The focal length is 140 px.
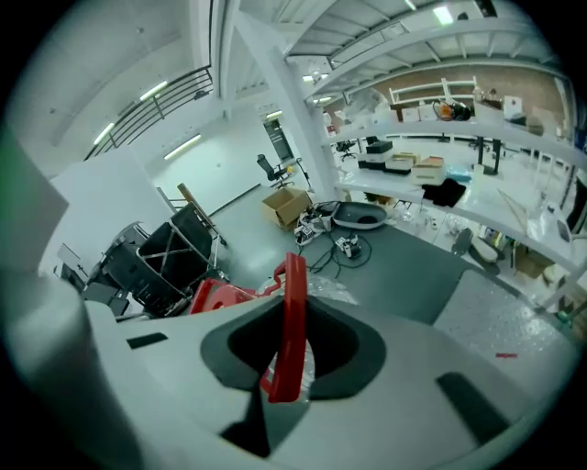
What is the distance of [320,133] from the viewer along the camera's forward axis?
1.108 metres

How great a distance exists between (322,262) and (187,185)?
184.45 inches

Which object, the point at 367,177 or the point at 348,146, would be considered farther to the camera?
the point at 348,146

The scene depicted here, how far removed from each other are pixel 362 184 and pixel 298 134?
2.442 feet

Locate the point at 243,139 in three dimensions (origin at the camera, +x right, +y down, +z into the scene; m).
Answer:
(-1.732, -2.974, 3.898)

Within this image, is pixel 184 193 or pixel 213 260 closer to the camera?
pixel 213 260

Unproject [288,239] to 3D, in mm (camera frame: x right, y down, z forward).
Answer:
(-84, 97, 1449)

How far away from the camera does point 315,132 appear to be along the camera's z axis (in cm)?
109.5

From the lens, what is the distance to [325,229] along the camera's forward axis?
1.168 metres

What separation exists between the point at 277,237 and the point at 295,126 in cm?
115.2

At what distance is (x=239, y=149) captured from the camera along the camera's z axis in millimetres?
3965

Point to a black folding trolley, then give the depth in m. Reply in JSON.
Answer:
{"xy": [171, 253], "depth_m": 0.984}

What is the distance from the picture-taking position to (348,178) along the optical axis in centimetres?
127.5

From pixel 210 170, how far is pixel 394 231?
4854 millimetres

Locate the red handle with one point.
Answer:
[291, 321]

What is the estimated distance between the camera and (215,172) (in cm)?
386.5

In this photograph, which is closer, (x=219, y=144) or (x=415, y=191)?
(x=415, y=191)

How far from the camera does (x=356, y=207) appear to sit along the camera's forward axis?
1.210 m

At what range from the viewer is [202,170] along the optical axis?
363.9 cm
